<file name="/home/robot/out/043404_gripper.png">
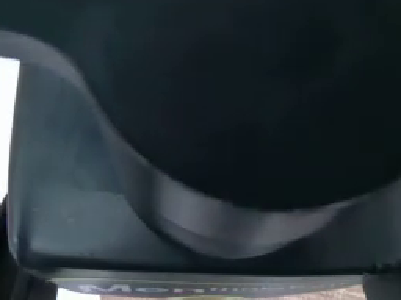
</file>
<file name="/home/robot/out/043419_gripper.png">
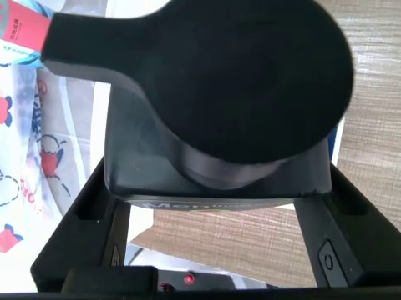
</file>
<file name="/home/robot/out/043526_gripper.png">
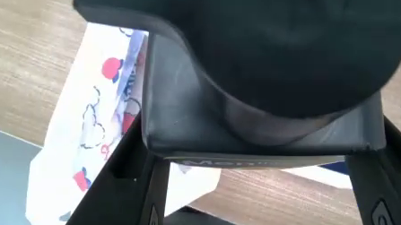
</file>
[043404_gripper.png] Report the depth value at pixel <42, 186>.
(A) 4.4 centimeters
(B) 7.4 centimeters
B
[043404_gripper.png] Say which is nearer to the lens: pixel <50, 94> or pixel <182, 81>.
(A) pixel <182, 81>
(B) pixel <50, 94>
A
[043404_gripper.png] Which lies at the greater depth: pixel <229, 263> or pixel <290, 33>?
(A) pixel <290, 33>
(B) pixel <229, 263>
B
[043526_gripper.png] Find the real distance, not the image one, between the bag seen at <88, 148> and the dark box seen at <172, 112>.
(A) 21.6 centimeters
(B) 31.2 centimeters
B
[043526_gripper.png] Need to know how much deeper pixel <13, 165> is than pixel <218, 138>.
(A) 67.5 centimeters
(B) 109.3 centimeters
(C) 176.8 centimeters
B
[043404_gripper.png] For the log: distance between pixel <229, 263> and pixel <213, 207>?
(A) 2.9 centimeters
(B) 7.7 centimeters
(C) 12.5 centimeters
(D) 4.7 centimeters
A
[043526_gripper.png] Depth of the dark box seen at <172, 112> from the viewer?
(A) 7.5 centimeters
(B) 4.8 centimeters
A
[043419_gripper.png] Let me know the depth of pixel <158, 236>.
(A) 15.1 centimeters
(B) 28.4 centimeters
B
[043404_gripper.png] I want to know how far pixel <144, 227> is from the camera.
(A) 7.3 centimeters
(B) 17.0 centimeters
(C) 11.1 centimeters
A
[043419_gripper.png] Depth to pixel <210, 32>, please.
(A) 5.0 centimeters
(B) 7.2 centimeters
A
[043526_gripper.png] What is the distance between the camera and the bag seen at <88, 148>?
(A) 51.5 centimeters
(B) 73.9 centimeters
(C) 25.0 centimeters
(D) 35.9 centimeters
D
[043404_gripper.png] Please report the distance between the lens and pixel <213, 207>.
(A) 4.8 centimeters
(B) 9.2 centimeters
A
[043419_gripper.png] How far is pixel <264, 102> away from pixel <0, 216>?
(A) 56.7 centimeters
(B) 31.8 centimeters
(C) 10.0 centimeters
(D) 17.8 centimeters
B
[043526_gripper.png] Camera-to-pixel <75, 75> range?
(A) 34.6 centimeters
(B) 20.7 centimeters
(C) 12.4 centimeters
A
